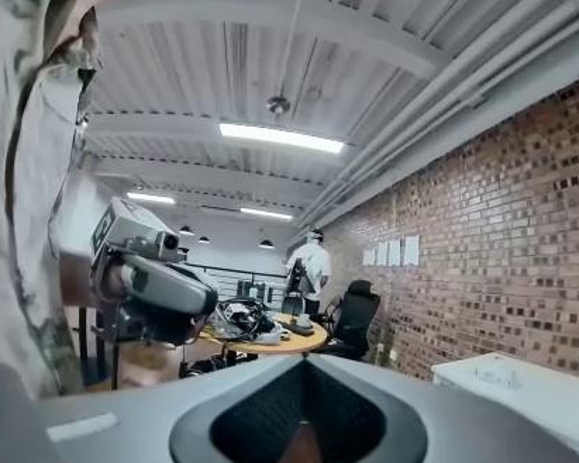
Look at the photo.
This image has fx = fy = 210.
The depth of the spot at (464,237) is 51.7 inches.
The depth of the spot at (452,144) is 59.2 inches.
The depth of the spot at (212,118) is 99.5 inches.
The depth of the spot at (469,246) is 49.0 inches.
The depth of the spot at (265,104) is 88.3 inches.
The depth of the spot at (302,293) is 85.6 inches.
